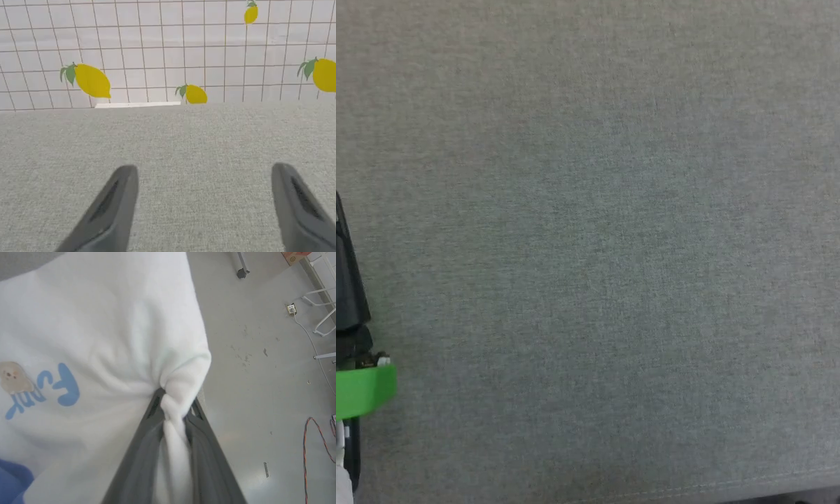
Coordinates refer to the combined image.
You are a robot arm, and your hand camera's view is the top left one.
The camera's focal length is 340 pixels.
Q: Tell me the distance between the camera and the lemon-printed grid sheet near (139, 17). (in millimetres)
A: 814
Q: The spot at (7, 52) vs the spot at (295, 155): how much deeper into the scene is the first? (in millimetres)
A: 613
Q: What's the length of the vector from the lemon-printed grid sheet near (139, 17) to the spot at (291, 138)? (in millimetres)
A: 613
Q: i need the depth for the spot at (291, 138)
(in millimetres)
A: 284
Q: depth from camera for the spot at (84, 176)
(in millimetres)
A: 262
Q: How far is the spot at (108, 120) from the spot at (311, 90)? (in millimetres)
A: 687
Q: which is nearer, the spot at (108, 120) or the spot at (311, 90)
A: spot at (108, 120)
